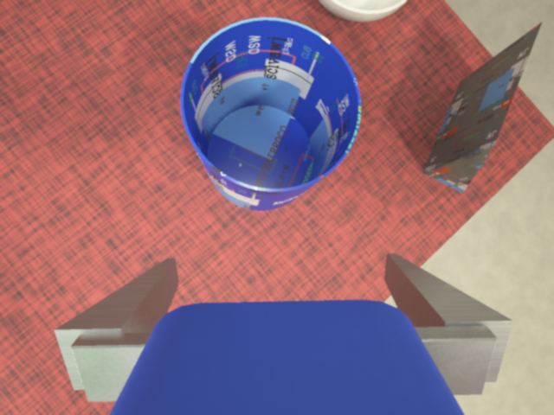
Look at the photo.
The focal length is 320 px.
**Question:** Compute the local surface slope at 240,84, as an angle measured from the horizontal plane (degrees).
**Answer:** Roughly 90°

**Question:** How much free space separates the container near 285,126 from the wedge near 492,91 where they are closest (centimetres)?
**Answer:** Roughly 13.8 cm

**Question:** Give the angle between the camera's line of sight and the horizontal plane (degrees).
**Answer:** Roughly 81°

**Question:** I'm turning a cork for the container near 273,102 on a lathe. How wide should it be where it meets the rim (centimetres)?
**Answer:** Roughly 12.5 cm

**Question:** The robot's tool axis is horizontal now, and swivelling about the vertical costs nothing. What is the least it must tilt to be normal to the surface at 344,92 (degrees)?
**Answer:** Roughly 0°

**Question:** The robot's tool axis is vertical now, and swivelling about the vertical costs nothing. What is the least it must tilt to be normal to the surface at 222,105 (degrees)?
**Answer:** Roughly 90°

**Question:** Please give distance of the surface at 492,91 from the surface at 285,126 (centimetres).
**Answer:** Roughly 22.0 cm

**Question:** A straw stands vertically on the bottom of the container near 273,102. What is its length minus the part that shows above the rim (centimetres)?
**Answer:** Roughly 14.8 cm

